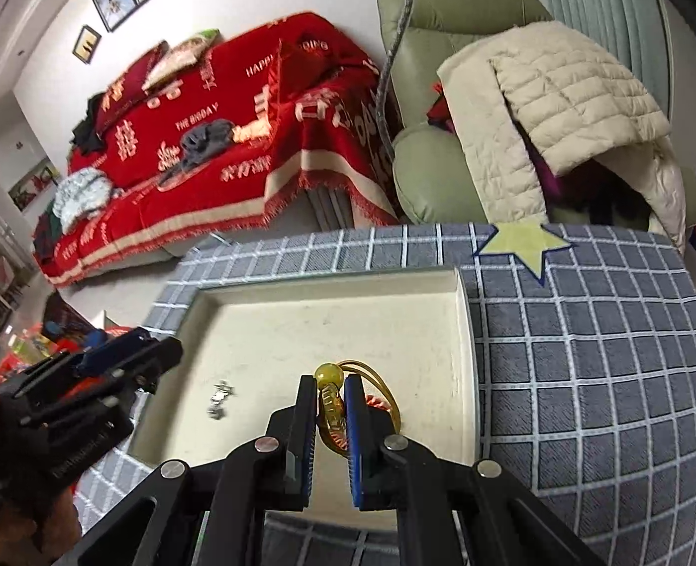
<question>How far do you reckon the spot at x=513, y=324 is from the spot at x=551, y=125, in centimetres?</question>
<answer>approximately 37.6 centimetres</answer>
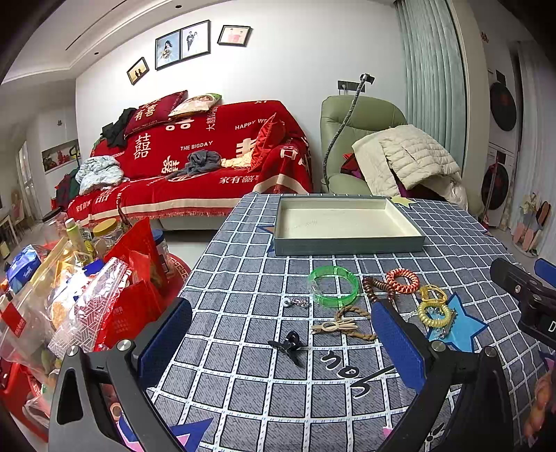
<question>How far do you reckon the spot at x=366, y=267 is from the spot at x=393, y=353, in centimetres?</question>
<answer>approximately 27.5 centimetres</answer>
